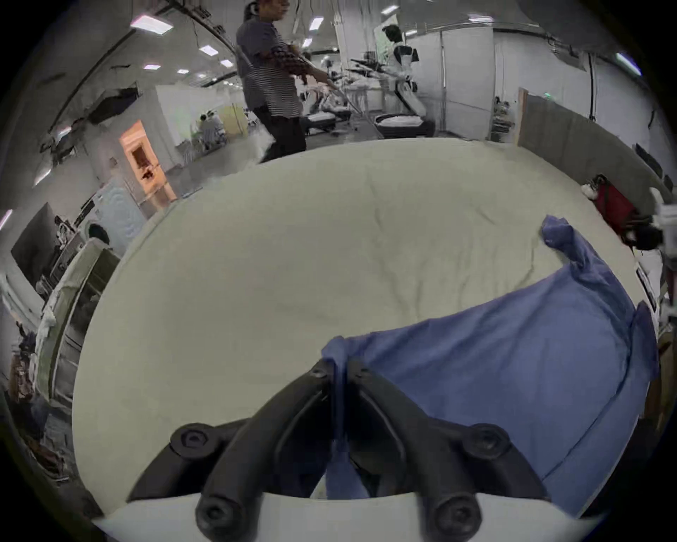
**What depth does the camera see pixel (384, 217) at in centimeters? Say it as you would aloud.**
thirty-two centimetres

**Is pixel (395, 375) at less than 28 centimetres from the camera? Write 1 for yes and 0 for no.**
1

**How far would I have to move to get from pixel (334, 308) to pixel (438, 372) in a straight line in centimeters? Say it as you would aloud.**
thirteen centimetres

**Going by depth from the camera, is pixel (188, 135) the nearer one relative to pixel (442, 380)? Write 1 for yes and 0 for no.**
0

